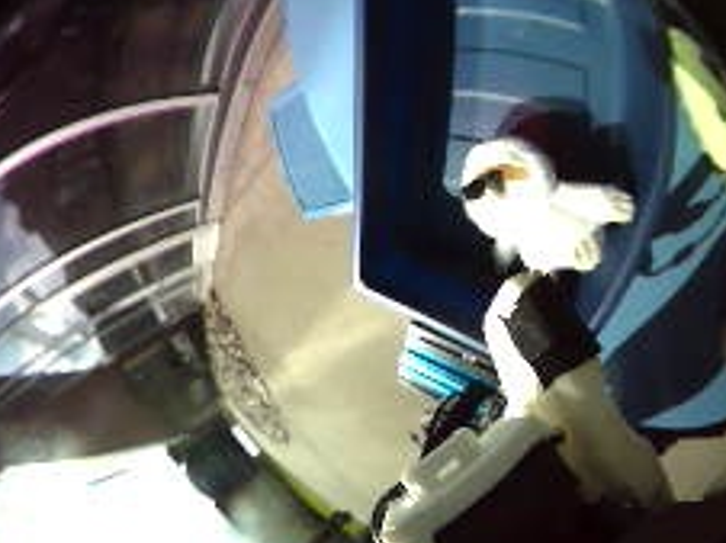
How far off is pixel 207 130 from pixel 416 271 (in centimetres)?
192.7

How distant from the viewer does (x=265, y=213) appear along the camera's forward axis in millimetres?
1803

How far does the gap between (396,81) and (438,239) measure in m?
0.182

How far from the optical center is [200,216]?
2.117 meters

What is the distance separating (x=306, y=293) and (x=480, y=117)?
1800 mm

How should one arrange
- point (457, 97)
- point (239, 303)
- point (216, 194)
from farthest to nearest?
point (239, 303)
point (216, 194)
point (457, 97)

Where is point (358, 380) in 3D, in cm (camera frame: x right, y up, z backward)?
(-3.0, -92.6, -193.7)

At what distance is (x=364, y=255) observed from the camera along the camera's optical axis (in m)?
0.270

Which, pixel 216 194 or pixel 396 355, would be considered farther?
pixel 216 194

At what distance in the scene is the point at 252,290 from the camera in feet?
8.305

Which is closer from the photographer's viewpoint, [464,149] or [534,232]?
[534,232]

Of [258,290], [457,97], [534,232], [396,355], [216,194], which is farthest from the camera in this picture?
[258,290]

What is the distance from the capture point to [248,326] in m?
3.082

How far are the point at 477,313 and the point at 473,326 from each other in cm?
2.1

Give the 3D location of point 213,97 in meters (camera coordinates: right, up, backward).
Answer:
(-0.909, 1.136, -1.183)

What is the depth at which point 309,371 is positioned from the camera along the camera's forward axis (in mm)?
2443

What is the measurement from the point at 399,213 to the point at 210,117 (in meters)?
1.824

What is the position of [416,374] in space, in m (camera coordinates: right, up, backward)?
(0.117, -0.218, -0.488)

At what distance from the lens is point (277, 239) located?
72.16 inches

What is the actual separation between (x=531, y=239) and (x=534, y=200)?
3.6 cm

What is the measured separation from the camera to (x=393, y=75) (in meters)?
0.192

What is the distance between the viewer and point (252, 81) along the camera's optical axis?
4.074 feet

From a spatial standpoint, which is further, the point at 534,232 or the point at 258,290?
the point at 258,290
